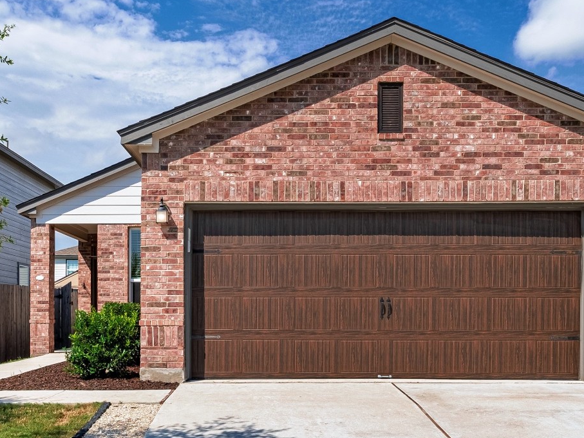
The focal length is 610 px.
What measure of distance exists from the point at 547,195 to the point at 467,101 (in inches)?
72.4

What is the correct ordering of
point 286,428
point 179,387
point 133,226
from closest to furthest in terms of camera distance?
1. point 286,428
2. point 179,387
3. point 133,226

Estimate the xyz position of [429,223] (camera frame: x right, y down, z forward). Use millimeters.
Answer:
(2111, 73, 9307)

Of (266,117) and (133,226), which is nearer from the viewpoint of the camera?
(266,117)

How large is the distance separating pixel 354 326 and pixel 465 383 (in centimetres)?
182

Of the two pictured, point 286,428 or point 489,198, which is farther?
point 489,198

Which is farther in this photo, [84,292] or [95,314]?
[84,292]

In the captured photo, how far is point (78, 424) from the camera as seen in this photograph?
21.8 feet

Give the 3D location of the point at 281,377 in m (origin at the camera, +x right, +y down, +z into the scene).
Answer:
(-0.16, 2.40, 9.24)

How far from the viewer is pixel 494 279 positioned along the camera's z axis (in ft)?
30.2

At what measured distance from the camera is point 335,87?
30.0ft

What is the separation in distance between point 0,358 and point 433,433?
39.9ft

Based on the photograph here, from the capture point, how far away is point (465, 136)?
29.7 feet

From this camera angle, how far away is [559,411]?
705 centimetres

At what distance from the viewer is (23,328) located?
53.6ft

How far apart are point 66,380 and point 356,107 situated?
5959mm

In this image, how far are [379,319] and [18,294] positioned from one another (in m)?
10.7

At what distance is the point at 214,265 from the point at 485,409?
4.37 meters

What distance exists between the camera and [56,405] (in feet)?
24.7

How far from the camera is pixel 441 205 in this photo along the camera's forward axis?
916 cm

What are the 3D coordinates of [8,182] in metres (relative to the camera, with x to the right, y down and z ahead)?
(-9.32, -1.20, 20.44)

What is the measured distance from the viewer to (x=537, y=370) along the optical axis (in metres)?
9.22

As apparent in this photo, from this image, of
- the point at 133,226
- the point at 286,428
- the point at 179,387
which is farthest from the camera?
the point at 133,226
